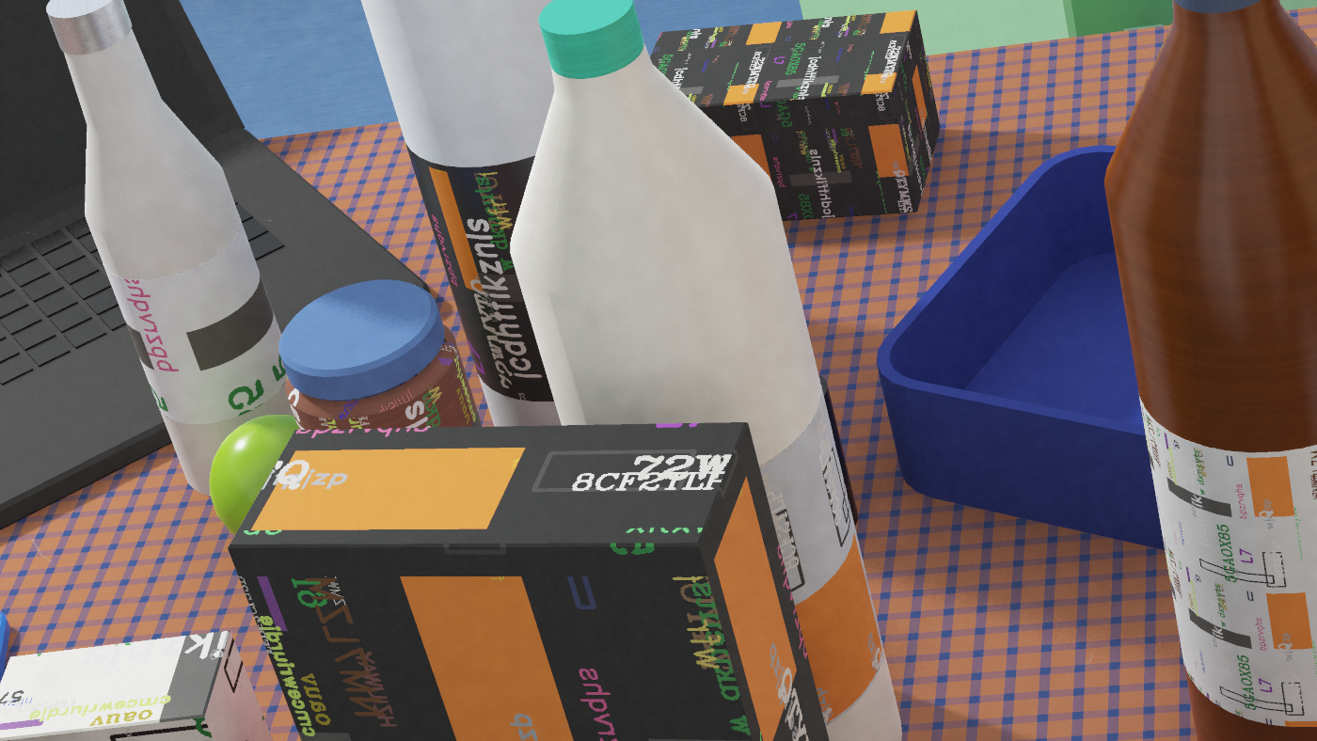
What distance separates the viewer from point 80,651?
3.796ft

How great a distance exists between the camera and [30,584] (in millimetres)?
1331

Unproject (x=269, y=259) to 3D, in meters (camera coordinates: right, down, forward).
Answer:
(-0.185, -0.053, 1.485)

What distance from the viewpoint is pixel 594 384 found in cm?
100.2

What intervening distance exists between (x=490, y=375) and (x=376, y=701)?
324mm

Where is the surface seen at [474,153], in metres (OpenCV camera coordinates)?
(-0.072, -0.084, 1.217)

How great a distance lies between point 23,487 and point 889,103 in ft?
1.368

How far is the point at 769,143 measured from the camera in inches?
55.47

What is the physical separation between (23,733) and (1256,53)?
506 mm

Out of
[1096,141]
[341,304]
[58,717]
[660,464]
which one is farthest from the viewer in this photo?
[1096,141]

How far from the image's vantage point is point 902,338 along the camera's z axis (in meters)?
1.242

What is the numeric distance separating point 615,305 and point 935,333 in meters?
0.312

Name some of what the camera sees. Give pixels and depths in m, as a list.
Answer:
- box [817, 106]: 1.391 m

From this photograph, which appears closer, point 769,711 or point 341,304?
point 769,711

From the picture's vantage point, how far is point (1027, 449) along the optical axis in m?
1.193

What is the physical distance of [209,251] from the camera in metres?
1.288

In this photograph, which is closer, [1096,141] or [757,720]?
[757,720]

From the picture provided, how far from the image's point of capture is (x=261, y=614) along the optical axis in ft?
3.208
